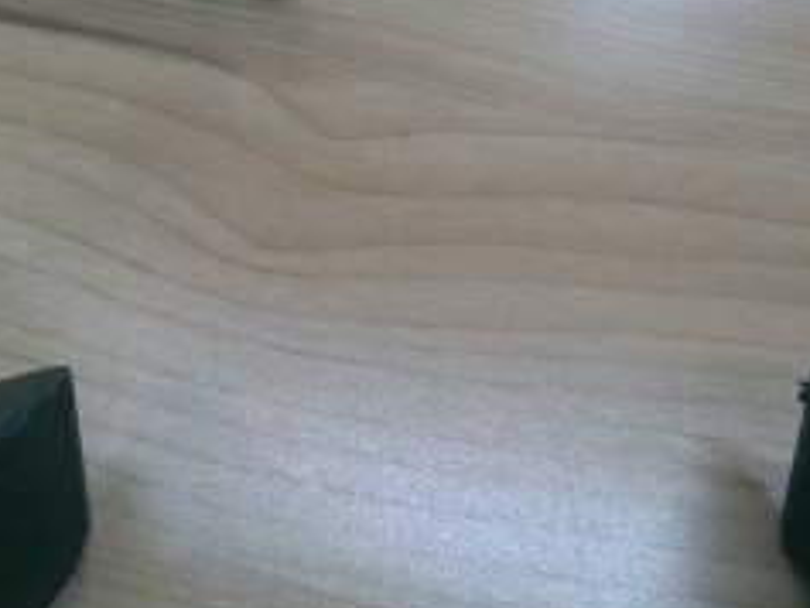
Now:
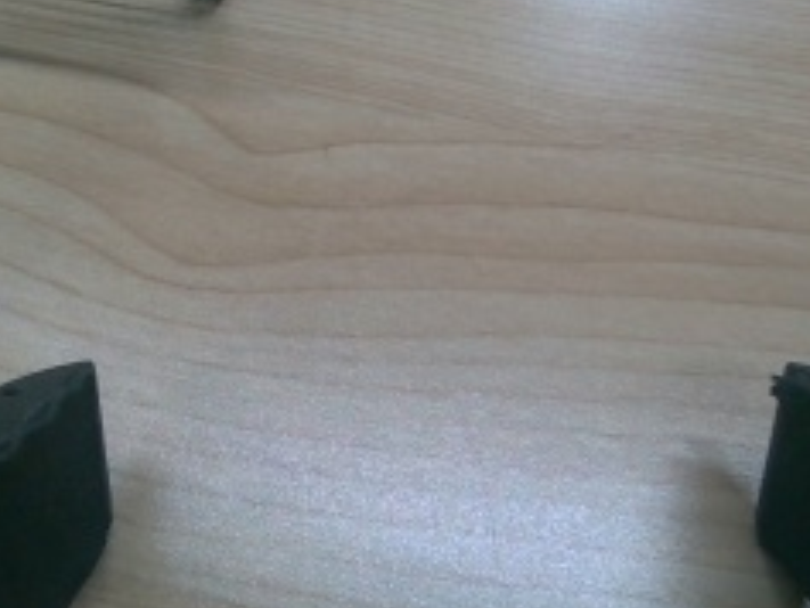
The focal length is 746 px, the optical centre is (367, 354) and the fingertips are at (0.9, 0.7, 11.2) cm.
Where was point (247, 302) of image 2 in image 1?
[326, 288]
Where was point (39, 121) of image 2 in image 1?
[114, 99]
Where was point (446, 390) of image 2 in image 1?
[528, 384]
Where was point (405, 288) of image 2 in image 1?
[485, 280]
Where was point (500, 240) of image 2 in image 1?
[581, 235]
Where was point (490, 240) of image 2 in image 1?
[571, 234]
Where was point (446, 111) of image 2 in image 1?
[525, 101]
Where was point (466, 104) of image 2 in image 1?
[545, 95]
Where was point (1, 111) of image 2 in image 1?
[76, 87]
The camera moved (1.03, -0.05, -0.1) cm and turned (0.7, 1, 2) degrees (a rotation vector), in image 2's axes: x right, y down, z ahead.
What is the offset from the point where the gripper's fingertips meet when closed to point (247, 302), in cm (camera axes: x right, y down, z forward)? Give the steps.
Match in image 1: (326, 288)
Lens distortion: small
Without the rotation = (326, 288) rotated by (-0.7, -1, -2) degrees = (311, 299)
Parallax in x = 311 - 247 = 64 px
Pixels from centre = 311 - 367 = -56 px
Depth = (focal length * move right - pixels from centre * move ahead) / parallax = (746 * 1.03 - (-56) * (-0.1)) / 64 = (768.38 - 5.6) / 64 = 762.78 / 64 = 11.9 cm
Right of the camera = (x - centre x) * depth / focal length = (247 - 367) * 11.9 / 746 = -1.9 cm
Down from the camera = (y - centre y) * depth / focal length = (302 - 354) * 11.9 / 746 = -0.8 cm
From the fingertips = (right, down, depth) - fingertips = (-1.9, -0.8, 11.9) - (0.9, 0.7, 11.2) = (-2.8, -1.5, 0.7) cm
Would closing now pinch that exact spot? maybe
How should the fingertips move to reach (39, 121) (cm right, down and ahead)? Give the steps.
Match in image 1: (114, 99)
Lens distortion: small
Without the rotation = (114, 99) rotated by (-0.7, -1, -2) degrees = (92, 117)
Parallax in x = 92 - 39 = 53 px
Pixels from centre = 92 - 367 = -275 px
Depth = (focal length * move right - pixels from centre * move ahead) / parallax = (746 * 1.03 - (-275) * (-0.1)) / 53 = (768.38 - 27.5) / 53 = 740.88 / 53 = 14.0 cm
Right of the camera = (x - centre x) * depth / focal length = (39 - 367) * 14.0 / 746 = -6.2 cm
Down from the camera = (y - centre y) * depth / focal length = (121 - 354) * 14.0 / 746 = -4.4 cm
From the fingertips = (right, down, depth) - fingertips = (-6.2, -4.4, 14.0) - (0.9, 0.7, 11.2) = (-7.1, -5.1, 2.8) cm
Would closing now pinch that exact spot? no
